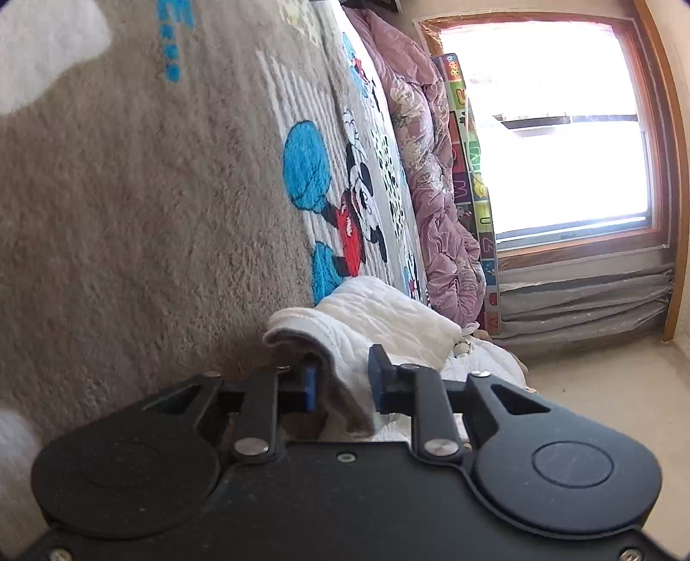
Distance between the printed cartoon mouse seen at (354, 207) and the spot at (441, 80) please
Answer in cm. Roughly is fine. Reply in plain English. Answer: About 141cm apart.
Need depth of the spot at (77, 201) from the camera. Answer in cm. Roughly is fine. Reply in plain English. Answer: That's 7cm.
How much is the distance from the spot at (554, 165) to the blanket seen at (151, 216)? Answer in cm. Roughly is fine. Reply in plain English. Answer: About 204cm, straight-line.
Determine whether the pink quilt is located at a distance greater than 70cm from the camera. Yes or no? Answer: yes
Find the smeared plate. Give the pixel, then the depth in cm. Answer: I can't tell, because I don't see any smeared plate.
